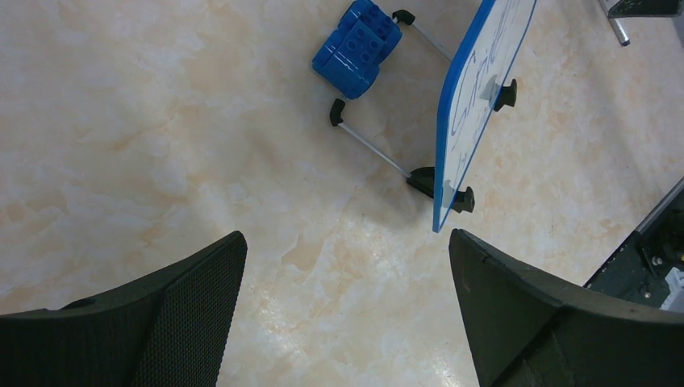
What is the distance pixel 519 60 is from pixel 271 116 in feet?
1.115

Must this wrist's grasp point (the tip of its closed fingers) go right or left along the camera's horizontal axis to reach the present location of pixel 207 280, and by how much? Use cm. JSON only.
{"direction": "left", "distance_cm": 4.3}

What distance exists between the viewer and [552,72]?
1.558 ft

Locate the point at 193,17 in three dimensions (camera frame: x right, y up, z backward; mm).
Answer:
(-131, 150, -293)

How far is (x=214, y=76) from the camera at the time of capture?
0.971 feet

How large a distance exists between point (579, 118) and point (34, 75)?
0.604m

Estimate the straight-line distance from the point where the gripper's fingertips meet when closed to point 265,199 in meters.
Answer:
0.172

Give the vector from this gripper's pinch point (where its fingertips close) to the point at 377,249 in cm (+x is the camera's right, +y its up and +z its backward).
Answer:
(2.9, -3.5, -19.4)

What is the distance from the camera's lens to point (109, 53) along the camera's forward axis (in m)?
0.266

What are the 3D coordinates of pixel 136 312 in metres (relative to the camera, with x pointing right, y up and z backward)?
(-0.044, -0.025, -0.072)

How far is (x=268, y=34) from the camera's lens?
319 mm

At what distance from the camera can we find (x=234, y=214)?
29.3cm

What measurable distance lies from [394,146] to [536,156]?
21.4 cm

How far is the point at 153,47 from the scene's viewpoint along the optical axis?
27.9 cm

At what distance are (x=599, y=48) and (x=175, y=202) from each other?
0.619 m

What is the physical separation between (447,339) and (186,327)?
333mm

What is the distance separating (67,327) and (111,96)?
26.8cm

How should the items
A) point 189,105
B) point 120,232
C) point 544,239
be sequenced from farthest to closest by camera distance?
point 544,239 > point 189,105 > point 120,232

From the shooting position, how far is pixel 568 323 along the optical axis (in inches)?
2.67

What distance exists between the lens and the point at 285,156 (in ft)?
1.034

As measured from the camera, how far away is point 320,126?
331mm

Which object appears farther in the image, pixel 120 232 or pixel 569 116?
pixel 569 116

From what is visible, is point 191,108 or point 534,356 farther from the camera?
point 191,108

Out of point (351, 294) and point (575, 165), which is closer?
point (351, 294)

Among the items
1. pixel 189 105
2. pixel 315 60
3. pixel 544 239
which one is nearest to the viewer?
pixel 189 105

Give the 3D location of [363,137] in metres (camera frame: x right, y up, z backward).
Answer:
(0.015, 0.056, -0.348)

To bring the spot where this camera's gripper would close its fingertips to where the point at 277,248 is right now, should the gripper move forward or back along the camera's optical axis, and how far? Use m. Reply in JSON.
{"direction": "forward", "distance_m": 0.156}
